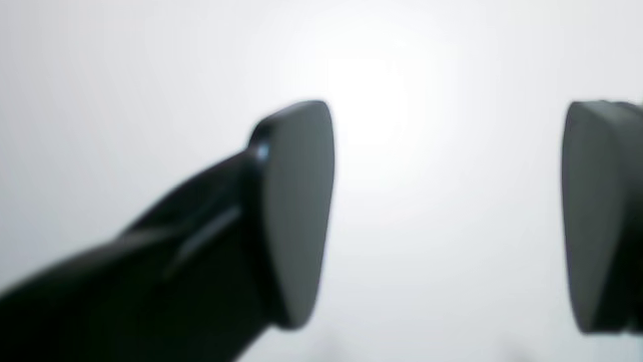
Question: What's the depth of point column 77, row 15 in this frame in inches? No need to be exact.
Answer: 9

Question: Report the depth value at point column 26, row 136. (Unit: inches) No need to be exact.
Answer: 9

Question: Am I right that point column 323, row 12 is closer to the camera than point column 485, row 126, or not? True or false?
Answer: False

